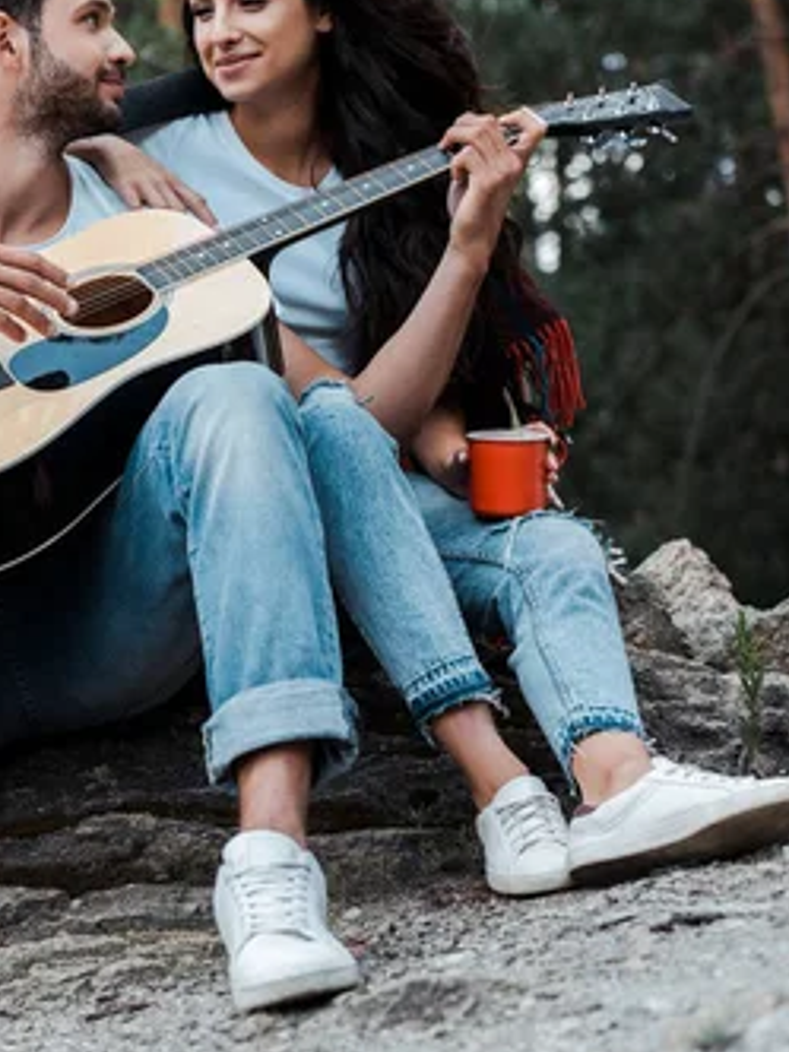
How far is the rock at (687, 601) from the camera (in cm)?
497.7
